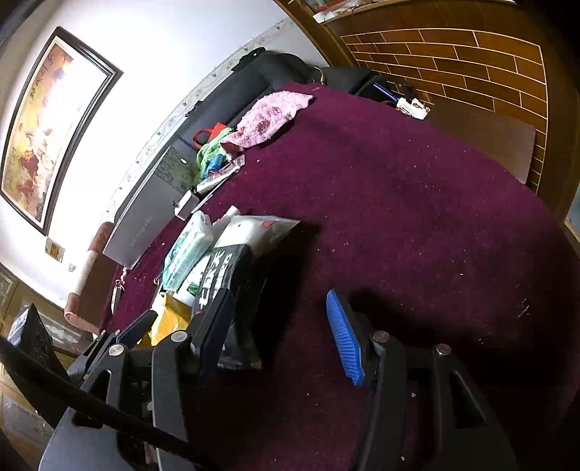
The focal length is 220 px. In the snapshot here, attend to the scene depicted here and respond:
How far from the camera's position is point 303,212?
0.19 m

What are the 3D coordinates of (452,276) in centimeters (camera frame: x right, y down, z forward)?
(9.1, 2.0, 9.0)

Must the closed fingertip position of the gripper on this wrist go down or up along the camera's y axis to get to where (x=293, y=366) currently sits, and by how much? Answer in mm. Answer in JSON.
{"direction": "down", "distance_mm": 44}

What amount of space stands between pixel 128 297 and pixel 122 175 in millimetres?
1493

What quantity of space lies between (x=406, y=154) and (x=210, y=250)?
0.19m

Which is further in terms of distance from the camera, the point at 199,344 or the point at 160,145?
the point at 160,145

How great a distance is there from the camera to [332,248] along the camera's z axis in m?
0.15

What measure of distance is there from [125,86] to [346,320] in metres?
1.82

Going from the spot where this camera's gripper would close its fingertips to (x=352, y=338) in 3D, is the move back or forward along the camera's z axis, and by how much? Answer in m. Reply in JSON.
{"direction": "back", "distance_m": 0.053}

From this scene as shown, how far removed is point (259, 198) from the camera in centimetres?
25.3

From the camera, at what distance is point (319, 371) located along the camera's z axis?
0.11m

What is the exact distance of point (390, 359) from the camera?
62 mm

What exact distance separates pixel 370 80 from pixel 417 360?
3.447 ft

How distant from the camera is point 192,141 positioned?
4.035ft

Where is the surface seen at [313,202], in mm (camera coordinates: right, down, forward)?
(30, -32, 191)

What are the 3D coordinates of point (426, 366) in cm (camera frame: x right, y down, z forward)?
(5.5, 4.7, 5.9)

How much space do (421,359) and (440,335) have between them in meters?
0.03

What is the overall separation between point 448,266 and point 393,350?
6.2cm

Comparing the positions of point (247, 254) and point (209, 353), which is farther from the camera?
point (247, 254)

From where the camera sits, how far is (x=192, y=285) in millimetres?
189

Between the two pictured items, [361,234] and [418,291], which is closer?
[418,291]

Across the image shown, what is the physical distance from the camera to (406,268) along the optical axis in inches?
4.37

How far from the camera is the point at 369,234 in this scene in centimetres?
13.9

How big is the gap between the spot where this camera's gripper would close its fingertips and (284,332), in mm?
31

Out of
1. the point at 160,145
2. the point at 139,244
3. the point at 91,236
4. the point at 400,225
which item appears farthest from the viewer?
the point at 91,236

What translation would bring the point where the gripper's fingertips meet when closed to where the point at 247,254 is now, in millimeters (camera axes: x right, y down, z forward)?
(-22, -26, 22)

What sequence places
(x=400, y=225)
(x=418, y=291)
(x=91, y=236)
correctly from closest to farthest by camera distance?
(x=418, y=291) → (x=400, y=225) → (x=91, y=236)
